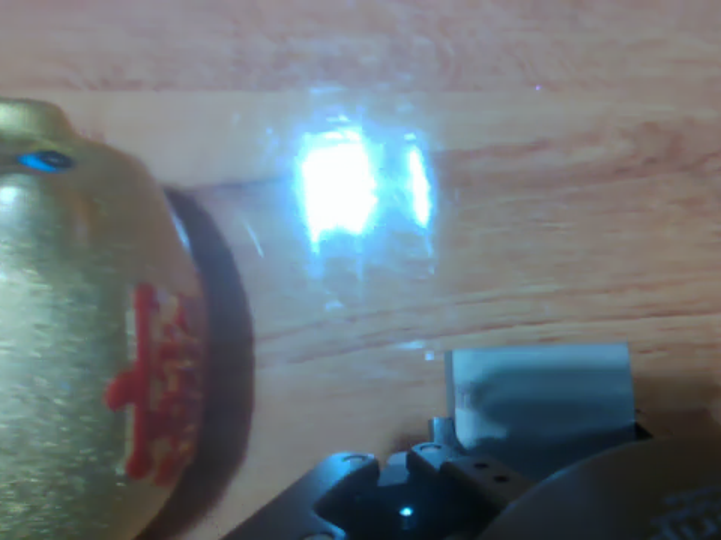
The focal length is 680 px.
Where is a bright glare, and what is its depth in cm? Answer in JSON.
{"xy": [338, 182], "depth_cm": 28.5}
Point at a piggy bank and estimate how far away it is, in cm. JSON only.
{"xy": [68, 330], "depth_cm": 18.1}
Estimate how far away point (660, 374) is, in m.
0.28
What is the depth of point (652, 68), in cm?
28.5
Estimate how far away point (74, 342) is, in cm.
18.1
